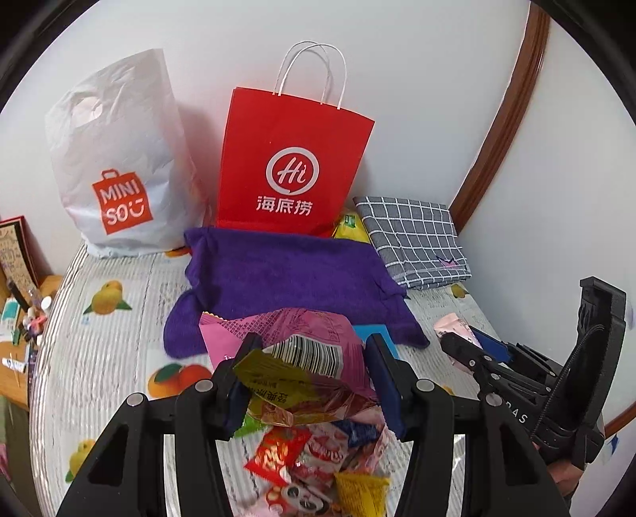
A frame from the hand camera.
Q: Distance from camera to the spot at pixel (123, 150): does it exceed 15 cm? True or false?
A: true
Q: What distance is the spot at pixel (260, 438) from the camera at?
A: 21.9 cm
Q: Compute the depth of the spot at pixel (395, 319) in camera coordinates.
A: 38.1 cm
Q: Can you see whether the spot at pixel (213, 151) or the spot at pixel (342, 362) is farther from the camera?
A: the spot at pixel (213, 151)
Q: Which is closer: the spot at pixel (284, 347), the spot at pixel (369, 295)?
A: the spot at pixel (284, 347)
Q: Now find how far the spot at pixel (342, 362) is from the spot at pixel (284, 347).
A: 2.7 cm
